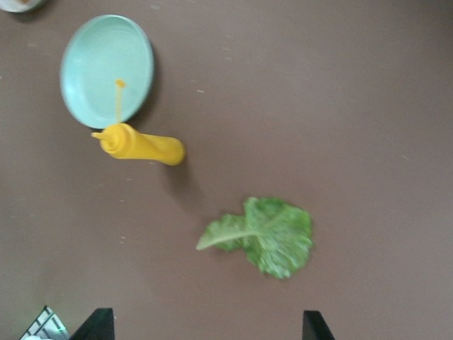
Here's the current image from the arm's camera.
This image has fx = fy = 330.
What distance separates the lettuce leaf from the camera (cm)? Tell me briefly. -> In camera coordinates, the lettuce leaf has a depth of 48.2 cm.
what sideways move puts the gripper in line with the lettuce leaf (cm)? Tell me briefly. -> Measured left/right from the fingertips, the lettuce leaf sits 6.1 cm right.
